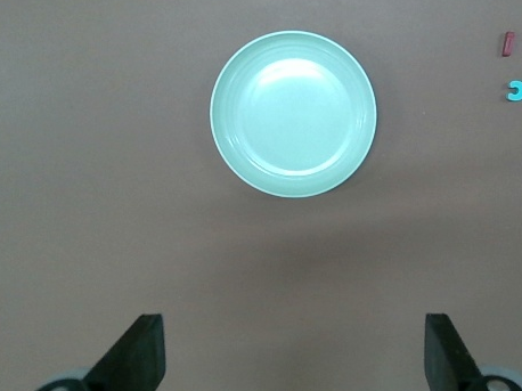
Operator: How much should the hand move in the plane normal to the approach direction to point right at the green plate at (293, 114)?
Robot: Left: 2.8 cm; up: 8.0 cm.
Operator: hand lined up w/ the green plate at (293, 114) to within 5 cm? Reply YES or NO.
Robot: NO.
